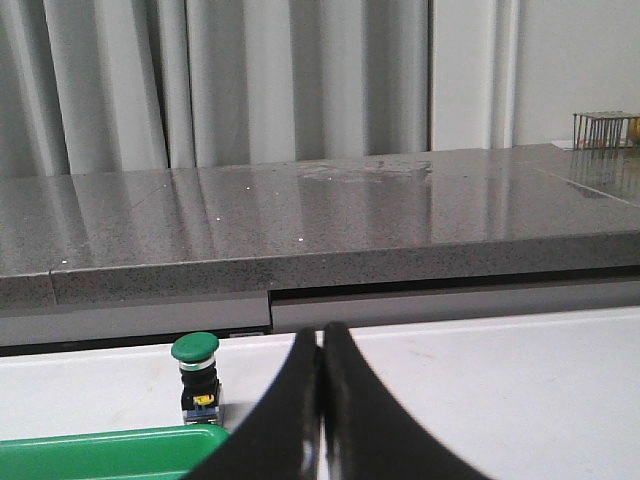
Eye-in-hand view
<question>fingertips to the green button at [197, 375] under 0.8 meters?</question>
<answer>Yes</answer>
